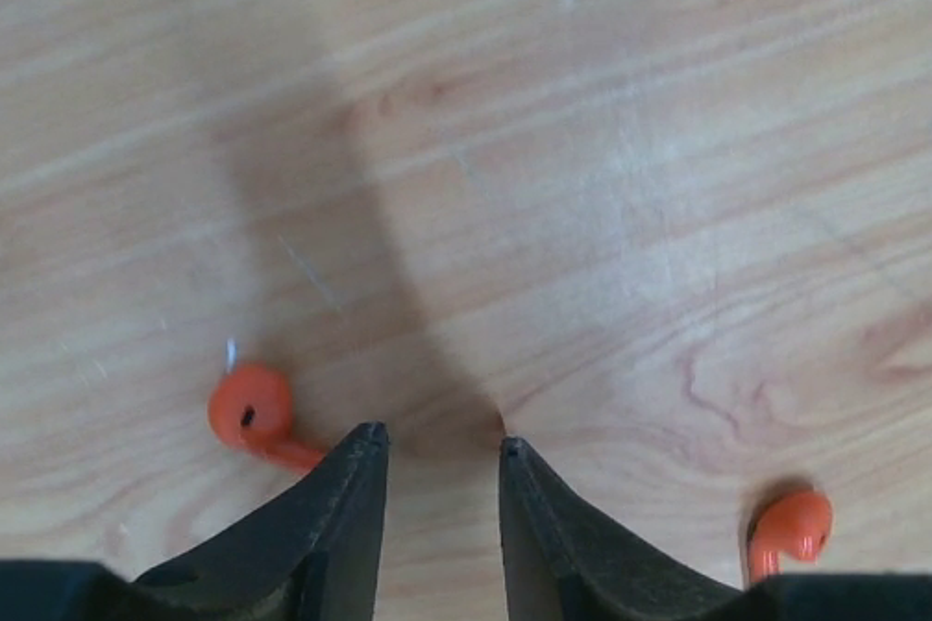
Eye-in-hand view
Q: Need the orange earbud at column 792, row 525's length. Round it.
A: Around 0.02 metres, longest side.
